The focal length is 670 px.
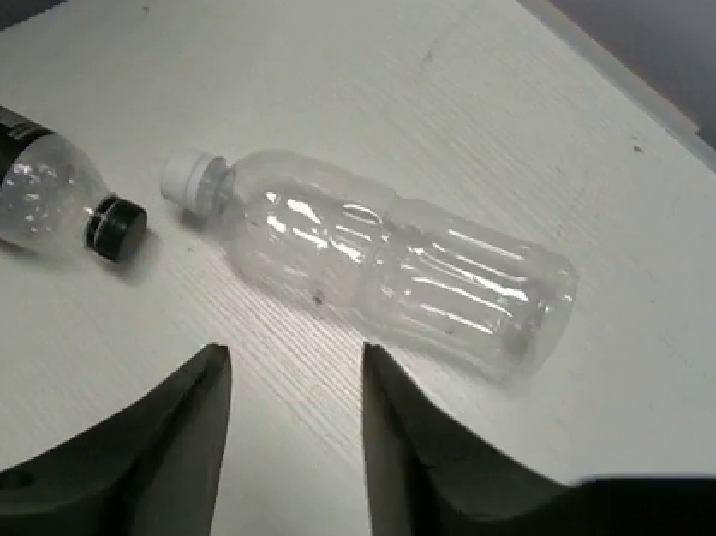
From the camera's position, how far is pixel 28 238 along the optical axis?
0.328 meters

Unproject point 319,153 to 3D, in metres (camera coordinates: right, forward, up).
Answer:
(-0.023, 0.386, 0.065)

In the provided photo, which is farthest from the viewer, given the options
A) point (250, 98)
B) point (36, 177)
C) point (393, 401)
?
point (250, 98)

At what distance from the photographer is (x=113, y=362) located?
1.155 ft

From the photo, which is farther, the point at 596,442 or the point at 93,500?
the point at 596,442

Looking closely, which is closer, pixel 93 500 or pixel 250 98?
pixel 93 500

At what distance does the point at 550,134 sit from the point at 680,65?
0.287 ft

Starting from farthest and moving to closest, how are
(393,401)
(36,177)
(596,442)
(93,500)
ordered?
1. (596,442)
2. (36,177)
3. (393,401)
4. (93,500)

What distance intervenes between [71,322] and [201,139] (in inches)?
4.97

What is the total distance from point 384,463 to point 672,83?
1.270 ft

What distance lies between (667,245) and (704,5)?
0.419ft

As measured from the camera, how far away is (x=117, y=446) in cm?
8.6

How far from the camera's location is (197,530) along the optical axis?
0.110 metres

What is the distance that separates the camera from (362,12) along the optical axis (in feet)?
1.346

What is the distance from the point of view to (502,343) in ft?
1.192

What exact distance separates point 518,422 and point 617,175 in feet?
0.500

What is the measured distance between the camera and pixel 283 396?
35.1cm

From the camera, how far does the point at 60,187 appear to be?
32.7 cm

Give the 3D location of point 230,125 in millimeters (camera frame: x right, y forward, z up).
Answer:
(-74, 388, 82)

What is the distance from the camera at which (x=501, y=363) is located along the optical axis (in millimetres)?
360

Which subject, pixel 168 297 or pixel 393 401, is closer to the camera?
pixel 393 401

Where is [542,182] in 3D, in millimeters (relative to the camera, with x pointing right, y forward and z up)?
(104, 387, 48)

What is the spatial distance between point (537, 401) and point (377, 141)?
0.169 meters
